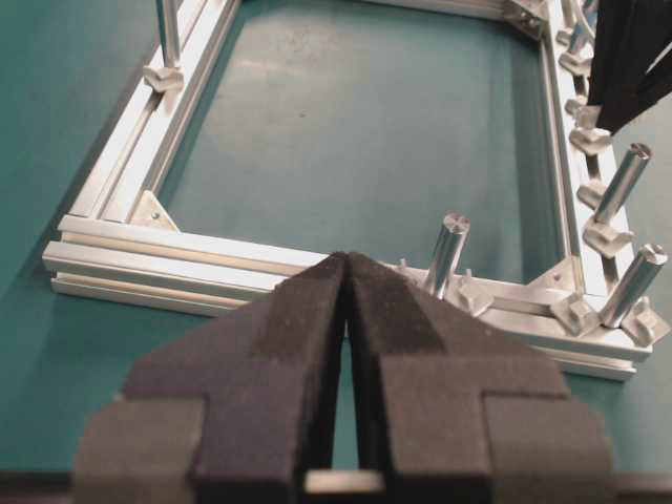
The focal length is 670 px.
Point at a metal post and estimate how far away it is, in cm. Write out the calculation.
Location: (649, 259)
Edges: (622, 278), (643, 293)
Span in pixels = √((643 - 622)² + (293 - 278)²) = 26 px
Real span ≈ 1.2 cm
Distance from the camera = focal length × real span / span in pixels = 670 × 1.2 / 26 = 30.9 cm
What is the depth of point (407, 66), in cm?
51.2
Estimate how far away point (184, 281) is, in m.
0.334
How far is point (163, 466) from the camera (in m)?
0.066
